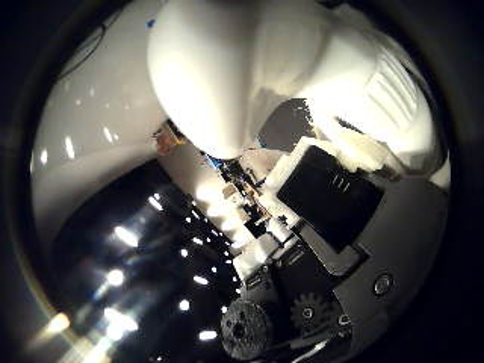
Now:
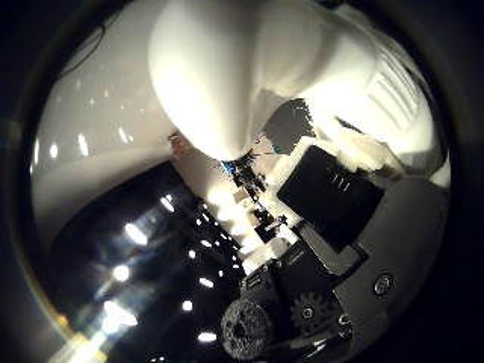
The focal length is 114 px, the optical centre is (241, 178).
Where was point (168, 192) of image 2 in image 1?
[156, 191]
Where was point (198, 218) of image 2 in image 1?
[188, 216]
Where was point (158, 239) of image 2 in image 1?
[149, 239]
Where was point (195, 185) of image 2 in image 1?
[183, 182]
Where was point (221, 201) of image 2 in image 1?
[210, 198]
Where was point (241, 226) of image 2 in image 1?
[231, 221]
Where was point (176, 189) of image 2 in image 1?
[164, 187]
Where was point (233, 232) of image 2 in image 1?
[224, 227]
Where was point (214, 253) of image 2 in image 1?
[206, 250]
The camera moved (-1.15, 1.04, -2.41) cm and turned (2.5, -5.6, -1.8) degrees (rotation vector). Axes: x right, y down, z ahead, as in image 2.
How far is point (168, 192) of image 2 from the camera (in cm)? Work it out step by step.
In image 1: (156, 191)
Lens distortion: too large to triangulate
Estimated depth ~ 426.8 cm
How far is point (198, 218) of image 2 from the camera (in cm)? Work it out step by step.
In image 1: (188, 216)
Lens distortion: small
With the camera's turn undone = (188, 216) rotated by (-2.5, 5.6, 1.8) degrees = (199, 218)
Shift in x = 199 - 198 = 1 px, too small to triangulate
Estimated depth ~ 506.1 cm
